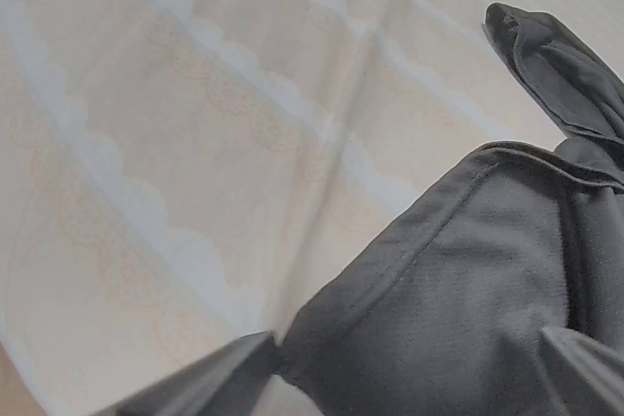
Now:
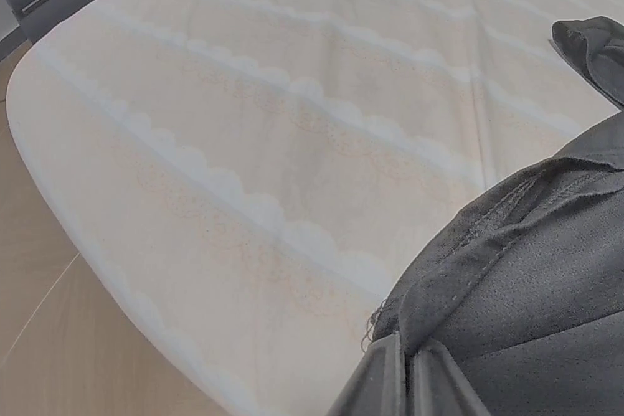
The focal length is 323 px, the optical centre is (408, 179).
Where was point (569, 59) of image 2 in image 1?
[497, 46]
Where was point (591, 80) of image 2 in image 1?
[516, 72]
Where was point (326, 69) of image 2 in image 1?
out of view
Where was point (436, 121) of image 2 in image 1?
[302, 62]
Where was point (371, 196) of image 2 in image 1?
[185, 122]
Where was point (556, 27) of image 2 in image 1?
[492, 9]
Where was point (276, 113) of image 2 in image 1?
[134, 20]
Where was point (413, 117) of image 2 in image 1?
[278, 52]
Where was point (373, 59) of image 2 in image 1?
out of view
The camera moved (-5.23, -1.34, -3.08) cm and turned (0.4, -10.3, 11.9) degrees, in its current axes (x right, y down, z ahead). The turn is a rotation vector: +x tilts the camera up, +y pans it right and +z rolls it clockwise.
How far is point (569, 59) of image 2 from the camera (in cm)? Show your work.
Same point in image 1: (497, 46)
Lens distortion: too large to triangulate
Depth by eye ≈ 24.5 cm
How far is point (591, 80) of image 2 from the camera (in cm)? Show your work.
Same point in image 1: (516, 72)
Lens distortion: too large to triangulate
Depth by eye ≈ 23.3 cm
